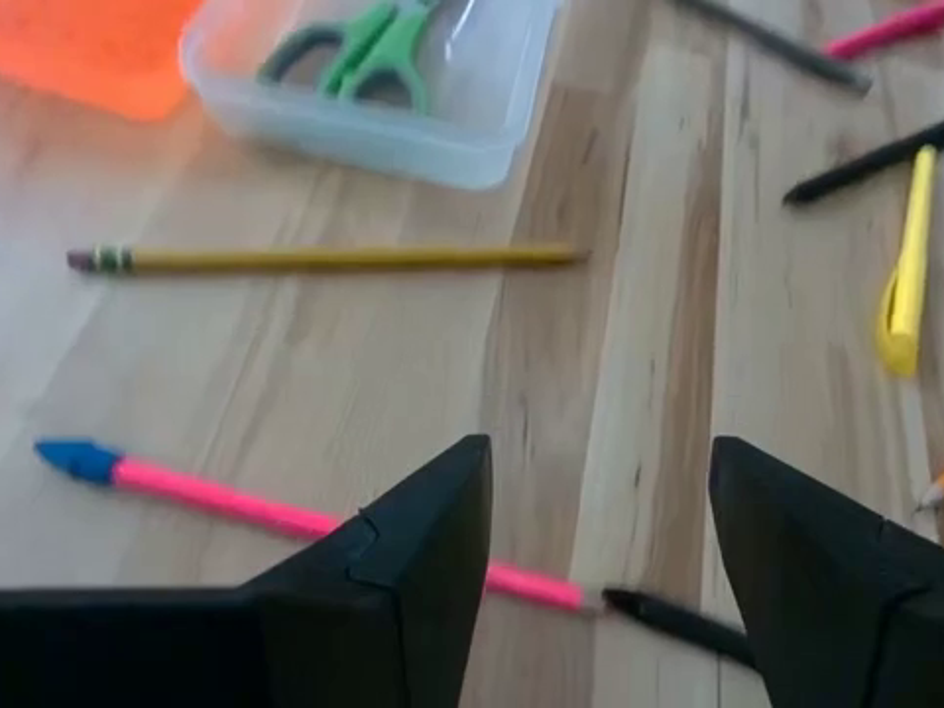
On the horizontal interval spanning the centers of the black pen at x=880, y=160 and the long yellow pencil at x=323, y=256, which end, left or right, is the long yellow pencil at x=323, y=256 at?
left
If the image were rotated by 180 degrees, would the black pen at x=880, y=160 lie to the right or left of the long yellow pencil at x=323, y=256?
left
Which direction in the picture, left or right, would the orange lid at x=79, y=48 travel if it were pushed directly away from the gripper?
left
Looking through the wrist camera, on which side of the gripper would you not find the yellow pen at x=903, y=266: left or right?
left
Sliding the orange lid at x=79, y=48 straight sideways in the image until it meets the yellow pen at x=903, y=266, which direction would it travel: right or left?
right
